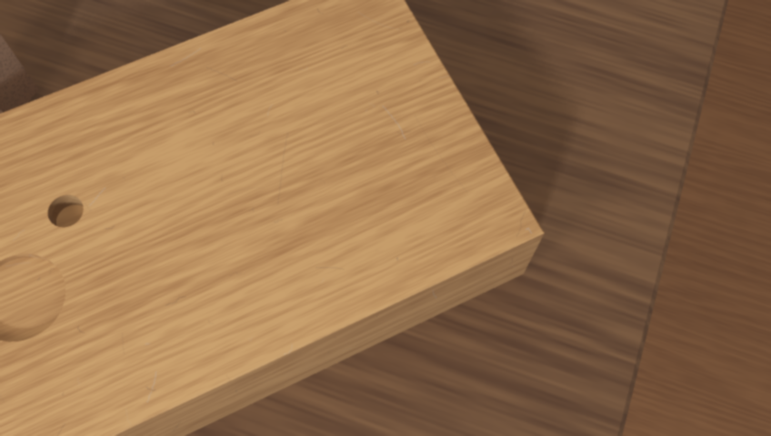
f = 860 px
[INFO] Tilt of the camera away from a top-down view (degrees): 22
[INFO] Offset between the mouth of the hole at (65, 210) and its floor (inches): 0.3
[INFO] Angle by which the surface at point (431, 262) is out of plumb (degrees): 90
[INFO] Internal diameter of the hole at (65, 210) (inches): 0.5
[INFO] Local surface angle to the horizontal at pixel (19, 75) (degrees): 90
